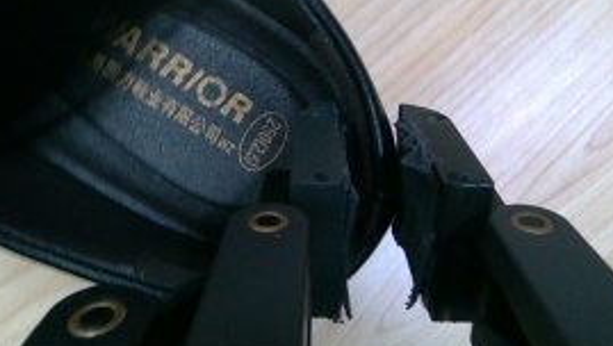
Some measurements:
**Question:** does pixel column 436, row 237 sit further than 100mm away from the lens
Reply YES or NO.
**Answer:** NO.

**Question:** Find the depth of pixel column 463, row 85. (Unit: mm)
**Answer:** 194mm.

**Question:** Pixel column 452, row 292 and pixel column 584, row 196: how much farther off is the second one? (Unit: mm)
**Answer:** 125mm.

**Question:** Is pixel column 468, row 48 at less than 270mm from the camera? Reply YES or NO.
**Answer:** YES.

